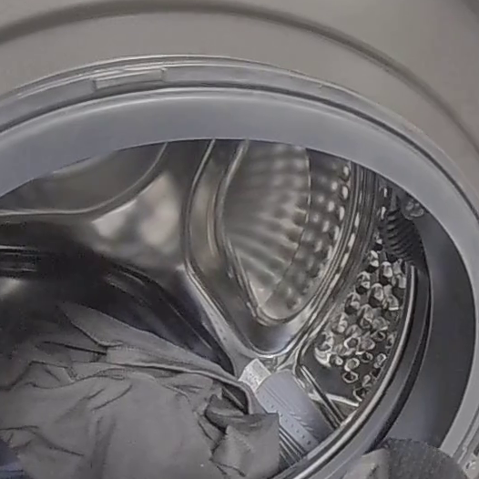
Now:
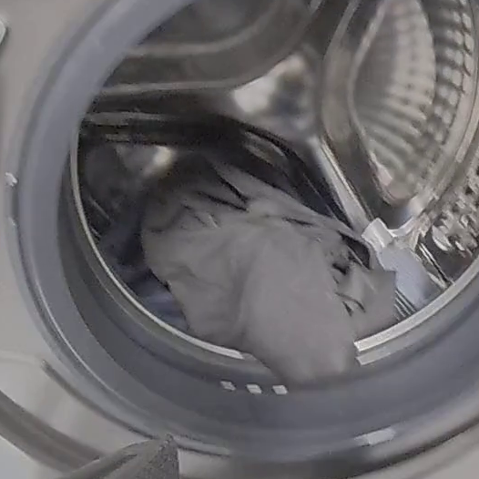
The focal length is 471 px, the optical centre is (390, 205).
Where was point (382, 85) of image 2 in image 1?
[256, 198]
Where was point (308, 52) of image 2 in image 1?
[172, 175]
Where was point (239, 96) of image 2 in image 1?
[95, 222]
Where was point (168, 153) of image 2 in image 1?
[17, 284]
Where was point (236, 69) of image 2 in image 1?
[90, 197]
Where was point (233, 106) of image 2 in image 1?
[90, 232]
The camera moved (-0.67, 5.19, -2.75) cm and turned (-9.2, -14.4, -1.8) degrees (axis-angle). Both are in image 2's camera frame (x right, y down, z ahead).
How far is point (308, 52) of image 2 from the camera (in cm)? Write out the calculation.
In image 1: (172, 175)
Lens distortion: too large to triangulate
Depth by eye ≈ 45.3 cm
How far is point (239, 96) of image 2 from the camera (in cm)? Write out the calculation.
In image 1: (95, 222)
Lens distortion: too large to triangulate
Depth by eye ≈ 45.0 cm
